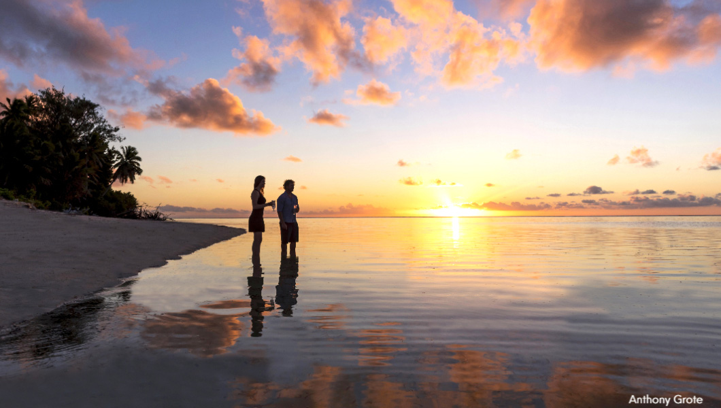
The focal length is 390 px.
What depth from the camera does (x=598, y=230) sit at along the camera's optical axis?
4469cm

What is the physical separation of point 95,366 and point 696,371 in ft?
19.5

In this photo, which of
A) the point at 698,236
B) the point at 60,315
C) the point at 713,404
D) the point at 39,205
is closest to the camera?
the point at 713,404

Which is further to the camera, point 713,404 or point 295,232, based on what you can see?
point 295,232

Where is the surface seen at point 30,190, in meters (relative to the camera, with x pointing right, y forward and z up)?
(-35.09, 41.94, 1.41)

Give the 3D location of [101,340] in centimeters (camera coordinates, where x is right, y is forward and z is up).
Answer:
(-316, 480, -166)

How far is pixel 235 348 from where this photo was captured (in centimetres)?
452

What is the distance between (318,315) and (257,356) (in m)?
2.01

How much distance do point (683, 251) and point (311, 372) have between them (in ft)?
65.5

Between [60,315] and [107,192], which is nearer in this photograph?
[60,315]

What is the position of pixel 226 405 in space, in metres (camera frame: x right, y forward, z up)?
(-1.08, 3.17, -1.62)

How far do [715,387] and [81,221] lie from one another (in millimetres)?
28749

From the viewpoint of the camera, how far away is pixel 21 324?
552 cm

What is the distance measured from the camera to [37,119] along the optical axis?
2099 inches

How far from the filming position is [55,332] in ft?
16.9

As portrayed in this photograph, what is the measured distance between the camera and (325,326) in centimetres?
548

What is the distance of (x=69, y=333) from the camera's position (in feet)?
16.7

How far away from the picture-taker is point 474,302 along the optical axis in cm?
713

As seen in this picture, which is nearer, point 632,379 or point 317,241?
point 632,379

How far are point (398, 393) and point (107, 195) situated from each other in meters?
64.5

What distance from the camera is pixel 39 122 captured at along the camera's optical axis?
5284cm

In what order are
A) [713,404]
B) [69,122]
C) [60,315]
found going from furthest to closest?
[69,122]
[60,315]
[713,404]

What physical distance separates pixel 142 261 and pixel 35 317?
7.47 m
